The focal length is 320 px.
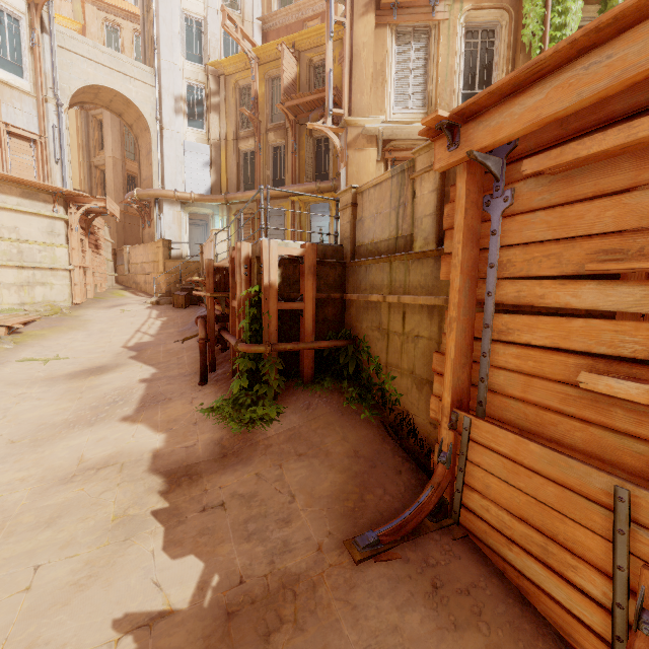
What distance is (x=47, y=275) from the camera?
13.8m

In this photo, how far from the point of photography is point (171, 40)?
19.2 meters

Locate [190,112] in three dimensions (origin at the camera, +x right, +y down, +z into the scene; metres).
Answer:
(-8.48, -13.41, 20.48)

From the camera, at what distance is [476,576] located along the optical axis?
318 centimetres

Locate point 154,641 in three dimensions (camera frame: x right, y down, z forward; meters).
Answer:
(-1.35, 2.53, 2.59)

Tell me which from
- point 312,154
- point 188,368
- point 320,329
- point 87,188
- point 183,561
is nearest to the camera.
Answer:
point 183,561

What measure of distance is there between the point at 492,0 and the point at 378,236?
1070 cm

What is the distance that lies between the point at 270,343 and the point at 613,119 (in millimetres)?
4936

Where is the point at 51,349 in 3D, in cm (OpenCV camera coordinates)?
(-802, 73, 952)

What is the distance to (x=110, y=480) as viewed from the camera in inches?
173

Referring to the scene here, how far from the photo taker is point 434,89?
35.5ft

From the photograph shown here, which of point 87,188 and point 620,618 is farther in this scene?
point 87,188

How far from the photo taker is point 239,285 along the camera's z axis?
242 inches

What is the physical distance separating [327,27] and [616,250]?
39.8ft

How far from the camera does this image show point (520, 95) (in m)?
2.82

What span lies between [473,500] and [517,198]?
326 cm

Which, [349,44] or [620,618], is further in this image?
[349,44]

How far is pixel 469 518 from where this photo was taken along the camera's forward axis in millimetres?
3645

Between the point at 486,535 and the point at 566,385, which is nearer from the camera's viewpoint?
the point at 566,385

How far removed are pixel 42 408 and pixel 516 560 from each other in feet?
26.6

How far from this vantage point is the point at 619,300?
102 inches

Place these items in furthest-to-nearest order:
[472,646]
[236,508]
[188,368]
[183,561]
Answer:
[188,368], [236,508], [183,561], [472,646]

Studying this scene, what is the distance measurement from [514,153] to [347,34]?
35.0 ft
